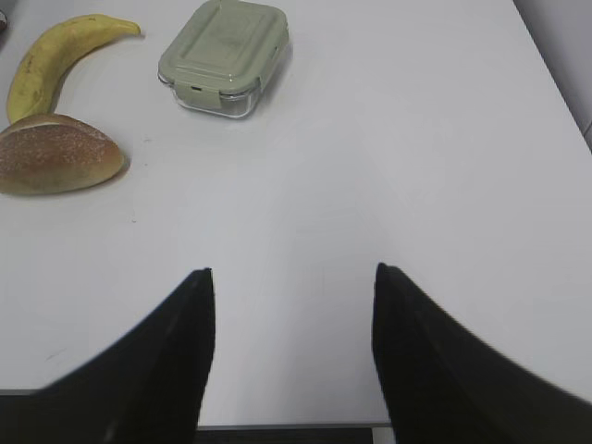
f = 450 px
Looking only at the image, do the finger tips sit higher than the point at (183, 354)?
Yes.
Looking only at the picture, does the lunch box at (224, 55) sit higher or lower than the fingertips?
Higher.
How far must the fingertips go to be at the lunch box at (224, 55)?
About 366 mm.
